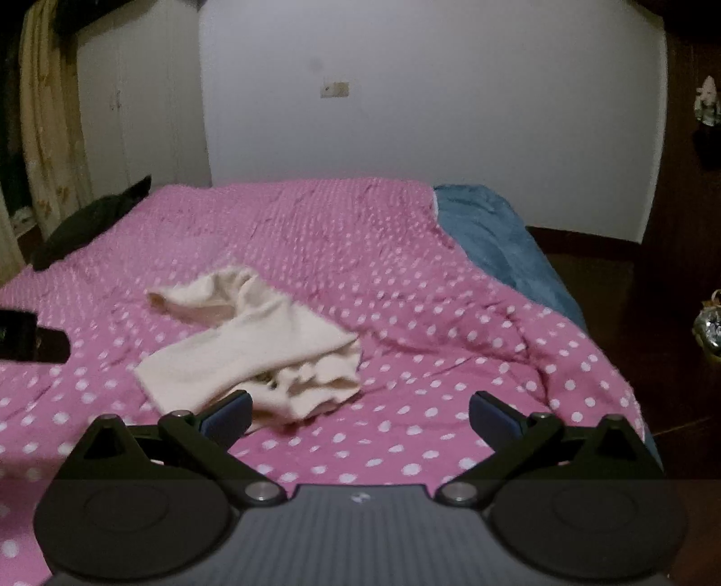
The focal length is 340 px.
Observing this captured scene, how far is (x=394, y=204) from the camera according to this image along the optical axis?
31.72 inches

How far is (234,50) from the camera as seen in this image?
145.3cm

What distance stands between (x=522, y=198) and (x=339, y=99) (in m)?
1.30

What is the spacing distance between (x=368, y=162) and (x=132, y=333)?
72.50 inches

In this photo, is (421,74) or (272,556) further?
(421,74)

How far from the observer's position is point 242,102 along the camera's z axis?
1.66m

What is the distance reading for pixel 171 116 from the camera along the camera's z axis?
138.0 cm

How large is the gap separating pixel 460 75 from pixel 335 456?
2054mm

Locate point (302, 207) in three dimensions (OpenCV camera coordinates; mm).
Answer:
(-147, -261, 801)

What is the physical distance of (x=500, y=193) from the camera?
191.1 cm

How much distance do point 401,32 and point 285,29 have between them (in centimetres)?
66.9

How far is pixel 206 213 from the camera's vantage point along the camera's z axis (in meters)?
0.79

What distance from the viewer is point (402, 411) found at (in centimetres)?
21.5

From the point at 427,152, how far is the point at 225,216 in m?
1.46

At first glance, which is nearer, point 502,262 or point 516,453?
point 516,453

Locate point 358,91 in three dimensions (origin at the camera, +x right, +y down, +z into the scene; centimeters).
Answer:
(-1.7, -126.9, 162.7)

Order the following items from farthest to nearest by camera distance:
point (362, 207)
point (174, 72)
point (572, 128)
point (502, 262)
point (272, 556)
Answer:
point (572, 128)
point (174, 72)
point (362, 207)
point (502, 262)
point (272, 556)

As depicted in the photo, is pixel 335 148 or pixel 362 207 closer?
pixel 362 207

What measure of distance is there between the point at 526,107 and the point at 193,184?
2078 millimetres

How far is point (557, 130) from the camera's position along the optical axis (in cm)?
161.8

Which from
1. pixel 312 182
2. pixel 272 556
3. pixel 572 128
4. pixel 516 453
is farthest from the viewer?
pixel 572 128

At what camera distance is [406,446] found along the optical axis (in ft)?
0.62

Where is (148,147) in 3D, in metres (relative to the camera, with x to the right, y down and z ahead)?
(-1.189, -0.925, 1.434)
